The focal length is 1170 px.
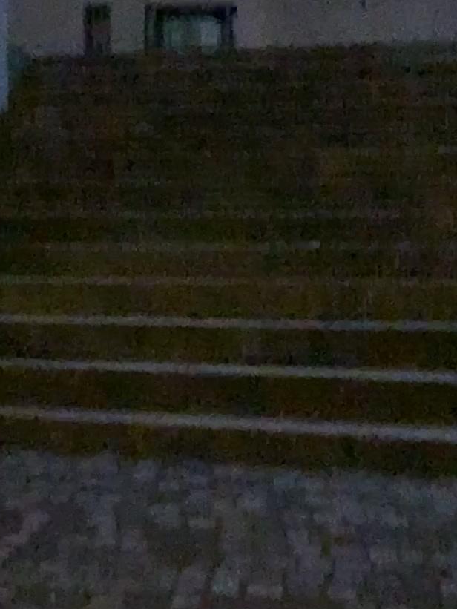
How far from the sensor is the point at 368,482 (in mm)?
4176

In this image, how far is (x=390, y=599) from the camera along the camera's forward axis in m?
3.09

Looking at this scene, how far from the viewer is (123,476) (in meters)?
4.21

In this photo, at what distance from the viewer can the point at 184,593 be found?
314cm

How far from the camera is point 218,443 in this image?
4517 millimetres
